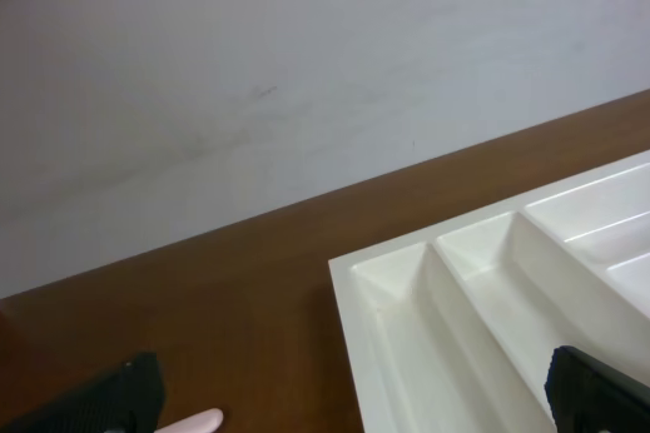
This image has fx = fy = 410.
**Determine how far the end effector tips are from the tray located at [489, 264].
[A] 122 cm
[B] 77 cm
[C] 49 cm
[D] 31 cm**
D

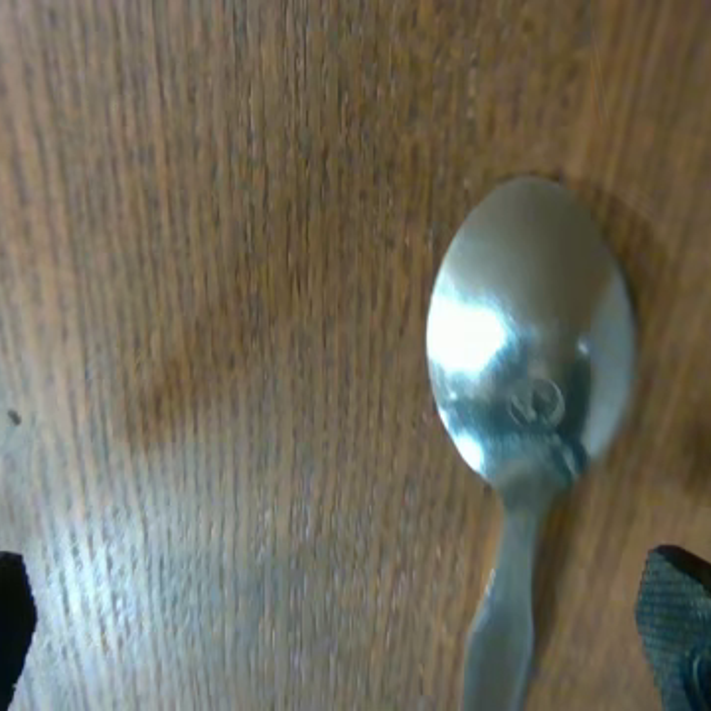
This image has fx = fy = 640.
**Determine how far the end effector tips are from the metal spoon located at [528, 322].
[A] 5 cm
[B] 1 cm
[C] 2 cm**
A

